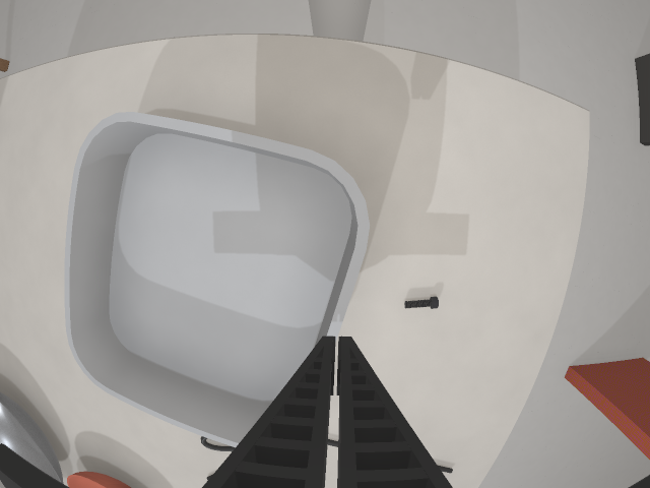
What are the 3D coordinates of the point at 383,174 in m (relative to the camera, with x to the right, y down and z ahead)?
(0.034, -0.041, 0.181)

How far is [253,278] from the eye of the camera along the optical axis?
0.626 ft

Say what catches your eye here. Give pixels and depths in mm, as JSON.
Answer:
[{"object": "tray", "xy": [204, 266], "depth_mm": 191}, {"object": "bolt", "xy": [423, 303], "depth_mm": 188}, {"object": "bowl", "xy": [34, 434], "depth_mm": 205}]

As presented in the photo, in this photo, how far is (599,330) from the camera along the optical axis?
3.554 feet

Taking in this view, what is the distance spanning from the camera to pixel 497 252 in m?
0.187

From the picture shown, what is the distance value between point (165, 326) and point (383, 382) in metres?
0.160

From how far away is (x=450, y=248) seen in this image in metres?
0.187

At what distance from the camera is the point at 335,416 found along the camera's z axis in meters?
0.211

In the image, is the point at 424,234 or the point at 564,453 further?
the point at 564,453

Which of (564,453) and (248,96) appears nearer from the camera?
(248,96)

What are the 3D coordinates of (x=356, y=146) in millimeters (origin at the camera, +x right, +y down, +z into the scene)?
(19, -57, 179)

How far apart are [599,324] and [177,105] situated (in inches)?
68.75

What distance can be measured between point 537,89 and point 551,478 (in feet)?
7.822

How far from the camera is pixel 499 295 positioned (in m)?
0.192

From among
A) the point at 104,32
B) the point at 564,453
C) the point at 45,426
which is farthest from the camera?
the point at 564,453

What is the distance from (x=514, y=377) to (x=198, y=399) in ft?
0.782

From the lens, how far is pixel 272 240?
187 millimetres

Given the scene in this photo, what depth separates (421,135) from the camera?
0.578 ft
